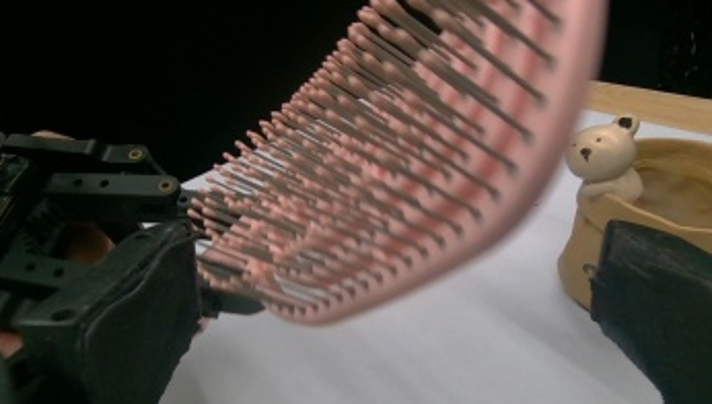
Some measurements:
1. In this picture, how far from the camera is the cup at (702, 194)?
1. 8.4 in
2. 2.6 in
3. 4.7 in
1
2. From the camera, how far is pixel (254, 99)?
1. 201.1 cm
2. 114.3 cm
2
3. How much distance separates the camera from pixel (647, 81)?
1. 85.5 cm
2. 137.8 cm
2
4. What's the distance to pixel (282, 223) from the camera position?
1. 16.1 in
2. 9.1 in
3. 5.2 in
3
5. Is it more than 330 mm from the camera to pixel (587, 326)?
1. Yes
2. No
2
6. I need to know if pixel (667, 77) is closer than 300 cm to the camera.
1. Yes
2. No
1
